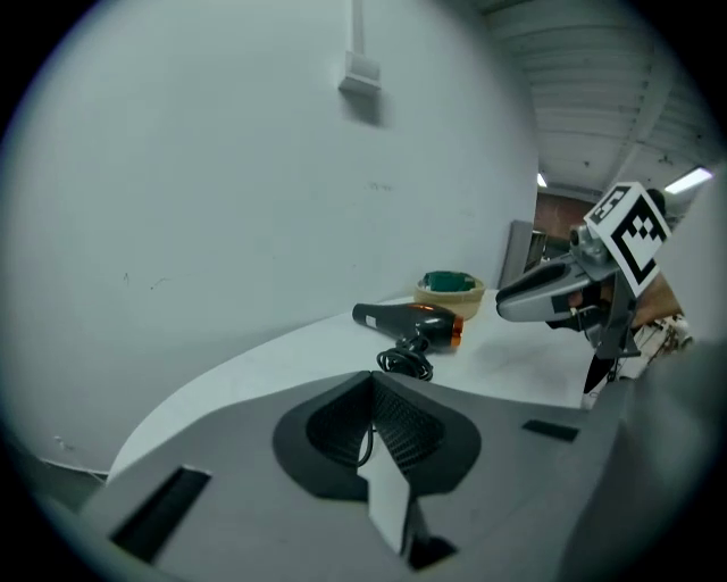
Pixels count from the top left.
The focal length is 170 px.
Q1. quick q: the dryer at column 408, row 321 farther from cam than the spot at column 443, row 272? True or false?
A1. false

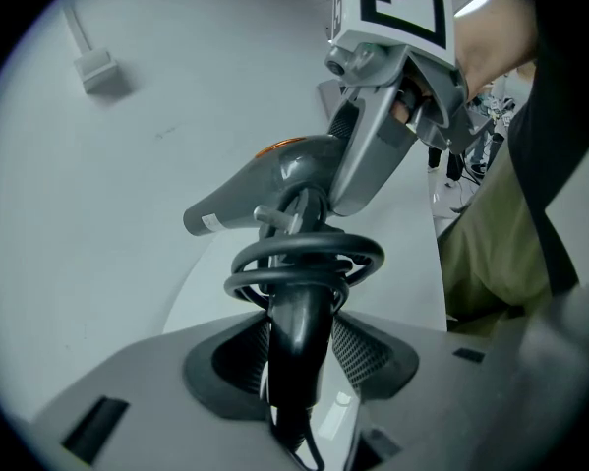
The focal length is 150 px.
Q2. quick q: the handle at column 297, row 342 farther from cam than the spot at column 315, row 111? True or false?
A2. false

